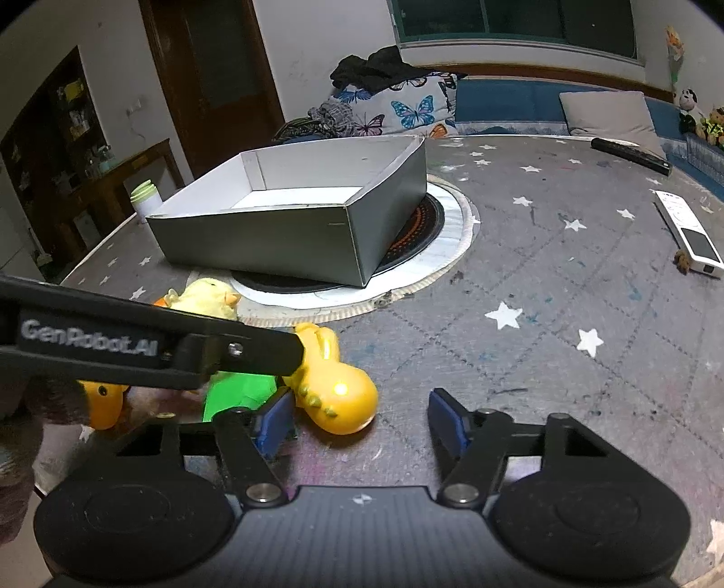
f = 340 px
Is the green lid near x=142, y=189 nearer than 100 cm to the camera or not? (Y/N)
Y
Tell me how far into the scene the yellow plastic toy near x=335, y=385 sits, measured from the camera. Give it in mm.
~149 mm
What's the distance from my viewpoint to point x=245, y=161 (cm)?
~44.4 cm
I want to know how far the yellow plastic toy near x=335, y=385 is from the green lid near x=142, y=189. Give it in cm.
~64.5 cm
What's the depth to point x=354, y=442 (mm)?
~161 mm
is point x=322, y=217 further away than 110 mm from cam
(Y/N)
Y
